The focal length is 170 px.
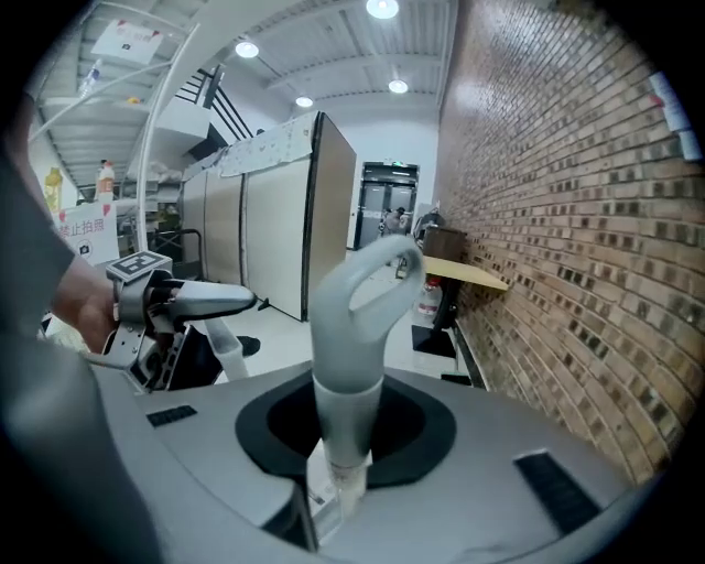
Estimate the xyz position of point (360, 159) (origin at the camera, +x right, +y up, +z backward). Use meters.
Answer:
(0.470, 4.132, -4.939)

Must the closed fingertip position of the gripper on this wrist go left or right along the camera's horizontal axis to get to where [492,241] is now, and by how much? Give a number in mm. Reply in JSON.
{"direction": "right", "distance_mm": 1232}

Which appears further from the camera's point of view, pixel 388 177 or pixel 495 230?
pixel 388 177

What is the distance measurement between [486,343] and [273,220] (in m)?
1.962

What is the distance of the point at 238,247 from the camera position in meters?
1.630

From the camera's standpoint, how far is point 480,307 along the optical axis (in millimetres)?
1151

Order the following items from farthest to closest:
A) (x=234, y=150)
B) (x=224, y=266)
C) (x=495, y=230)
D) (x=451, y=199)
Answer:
(x=451, y=199) > (x=224, y=266) > (x=234, y=150) > (x=495, y=230)

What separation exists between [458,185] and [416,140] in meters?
3.693

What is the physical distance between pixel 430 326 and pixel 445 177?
3.321 meters

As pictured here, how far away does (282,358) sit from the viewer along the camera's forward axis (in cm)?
104.9

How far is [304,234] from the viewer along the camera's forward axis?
1.235 metres

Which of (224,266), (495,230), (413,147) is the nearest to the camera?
(495,230)

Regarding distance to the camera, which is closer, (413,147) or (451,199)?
(451,199)

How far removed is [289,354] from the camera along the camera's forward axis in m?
1.102

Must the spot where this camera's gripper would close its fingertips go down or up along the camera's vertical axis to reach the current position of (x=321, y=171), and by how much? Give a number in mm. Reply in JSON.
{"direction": "up", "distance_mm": 897}

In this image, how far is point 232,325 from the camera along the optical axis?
1.277 meters

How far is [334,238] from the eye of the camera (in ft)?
5.465

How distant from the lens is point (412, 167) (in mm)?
4563

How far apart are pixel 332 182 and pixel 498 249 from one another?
1.490 metres

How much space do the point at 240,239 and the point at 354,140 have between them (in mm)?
5571

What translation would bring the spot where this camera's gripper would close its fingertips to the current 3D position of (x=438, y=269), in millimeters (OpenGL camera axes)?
(627, 125, -929)

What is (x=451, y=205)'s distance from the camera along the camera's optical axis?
2.500 m

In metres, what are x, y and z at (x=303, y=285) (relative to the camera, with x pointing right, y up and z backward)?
(-0.368, -0.049, -1.377)

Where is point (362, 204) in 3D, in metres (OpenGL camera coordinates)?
(0.550, 2.620, -5.439)

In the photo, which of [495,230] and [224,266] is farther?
[224,266]

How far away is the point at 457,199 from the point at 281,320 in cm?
290.6

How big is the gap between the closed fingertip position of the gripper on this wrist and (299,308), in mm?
1425
